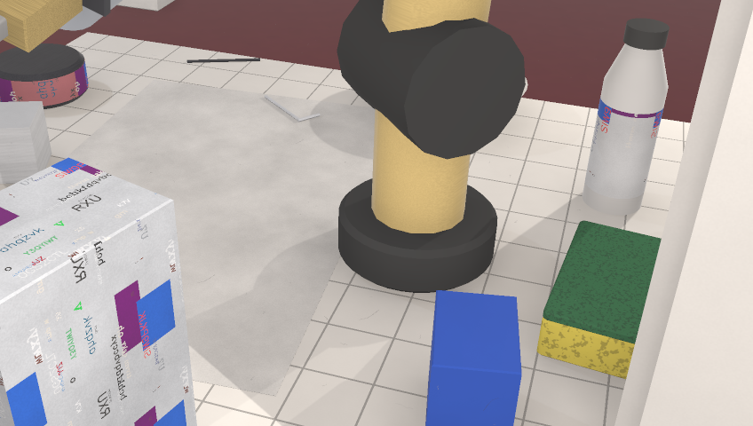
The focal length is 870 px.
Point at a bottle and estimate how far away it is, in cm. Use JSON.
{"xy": [628, 121], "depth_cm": 63.7}
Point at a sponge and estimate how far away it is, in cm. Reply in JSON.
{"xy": [598, 298], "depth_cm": 53.0}
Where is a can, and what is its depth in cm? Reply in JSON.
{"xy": [43, 74], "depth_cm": 78.6}
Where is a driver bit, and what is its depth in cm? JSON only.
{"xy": [222, 60], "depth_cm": 91.2}
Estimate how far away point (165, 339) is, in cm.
38.2
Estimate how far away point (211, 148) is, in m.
0.749
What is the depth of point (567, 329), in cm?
51.6
